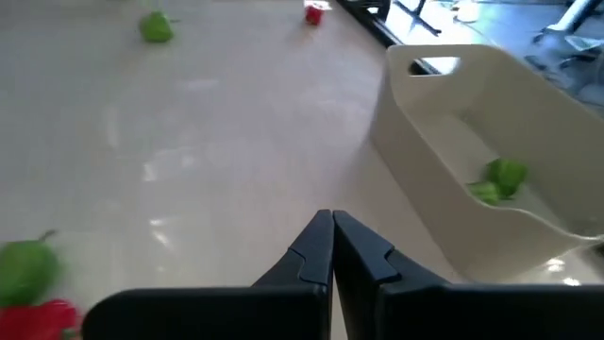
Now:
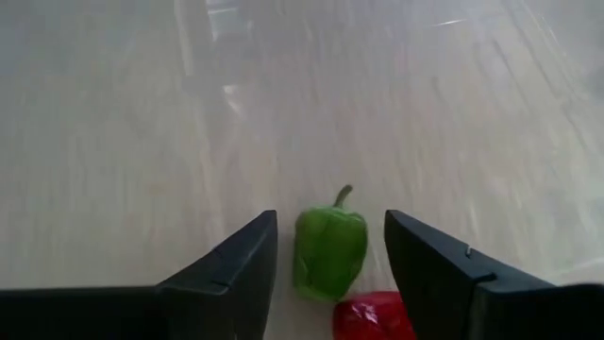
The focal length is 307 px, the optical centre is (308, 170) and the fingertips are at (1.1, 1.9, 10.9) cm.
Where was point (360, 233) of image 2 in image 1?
[34, 255]
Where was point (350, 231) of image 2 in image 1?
[25, 253]
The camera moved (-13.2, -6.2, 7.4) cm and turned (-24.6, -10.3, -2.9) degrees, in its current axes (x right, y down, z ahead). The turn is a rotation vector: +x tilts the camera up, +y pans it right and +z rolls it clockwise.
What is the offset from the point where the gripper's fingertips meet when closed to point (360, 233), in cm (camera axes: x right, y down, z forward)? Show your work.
In image 1: (34, 255)
Lens distortion: small
With the camera's turn undone = (34, 255) rotated by (24.6, 10.3, 2.9) degrees = (123, 107)
Parallax in x = 123 - 360 = -237 px
Pixels from centre = 123 - 308 = -185 px
Depth = (focal length * move right - pixels from centre * move ahead) / parallax = (307 * (-13.2) - (-185) * 7.4) / (-237) = (-4052.4 - (-1369)) / (-237) = -2683.4 / (-237) = 11.3 cm
Right of the camera = (x - centre x) * depth / focal length = (360 - 308) * 11.3 / 307 = 1.9 cm
Down from the camera = (y - centre y) * depth / focal length = (233 - 170) * 11.3 / 307 = 2.3 cm
From the fingertips = (right, down, depth) - fingertips = (1.9, 2.3, 11.3) - (1.1, 1.9, 10.9) = (0.8, 0.4, 0.4) cm
Between the fingers? yes
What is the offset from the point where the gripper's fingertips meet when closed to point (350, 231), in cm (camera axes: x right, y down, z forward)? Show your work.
In image 1: (25, 253)
Lens distortion: small
With the camera's turn undone = (25, 253) rotated by (24.6, 10.3, 2.9) degrees = (116, 105)
Parallax in x = 116 - 350 = -234 px
Pixels from centre = 116 - 308 = -192 px
Depth = (focal length * move right - pixels from centre * move ahead) / parallax = (307 * (-13.2) - (-192) * 7.4) / (-234) = (-4052.4 - (-1420.8)) / (-234) = -2631.6 / (-234) = 11.2 cm
Right of the camera = (x - centre x) * depth / focal length = (350 - 308) * 11.2 / 307 = 1.5 cm
Down from the camera = (y - centre y) * depth / focal length = (231 - 170) * 11.2 / 307 = 2.2 cm
From the fingertips = (right, down, depth) - fingertips = (1.5, 2.2, 11.2) - (1.1, 1.9, 10.9) = (0.4, 0.3, 0.3) cm
Between the fingers? yes
